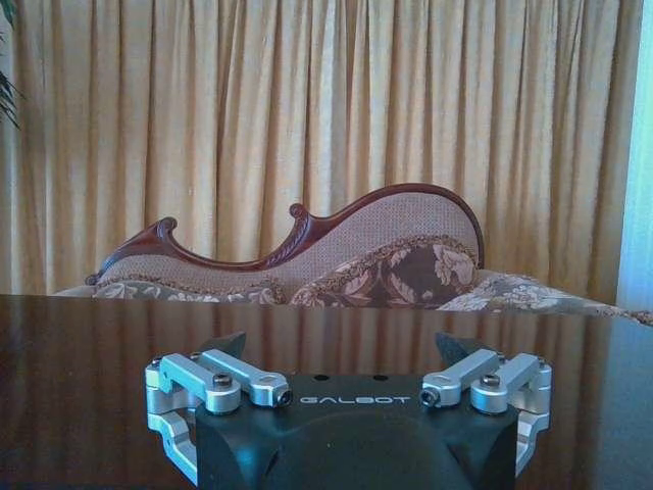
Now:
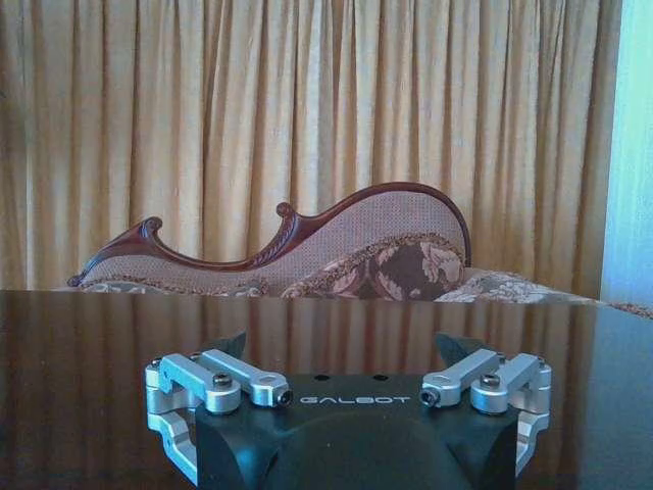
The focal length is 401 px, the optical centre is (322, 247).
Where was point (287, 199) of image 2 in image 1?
[300, 200]
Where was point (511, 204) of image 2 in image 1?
[526, 205]
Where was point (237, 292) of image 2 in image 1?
[250, 292]
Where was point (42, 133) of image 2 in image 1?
[61, 134]
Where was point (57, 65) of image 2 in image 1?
[75, 67]
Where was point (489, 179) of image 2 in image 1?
[503, 179]
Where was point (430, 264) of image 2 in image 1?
[442, 267]
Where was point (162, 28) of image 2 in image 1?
[177, 29]
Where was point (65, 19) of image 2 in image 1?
[84, 22]
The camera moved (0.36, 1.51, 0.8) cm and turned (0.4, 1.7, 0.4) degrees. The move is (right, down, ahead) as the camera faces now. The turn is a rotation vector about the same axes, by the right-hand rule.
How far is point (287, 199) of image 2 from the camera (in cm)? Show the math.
In image 1: (300, 200)
Lens distortion: small
Without the rotation = (300, 200) rotated by (-0.4, -1.7, -0.4) degrees = (288, 203)
Shift in y = 203 - 199 = 4 px, too small to triangulate
Depth ≈ 218.9 cm
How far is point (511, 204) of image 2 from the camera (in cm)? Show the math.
In image 1: (526, 205)
Lens distortion: small
Without the rotation = (526, 205) rotated by (-0.4, -1.7, -0.4) degrees = (511, 207)
Shift in y = 207 - 204 = 3 px, too small to triangulate
Depth ≈ 231.9 cm
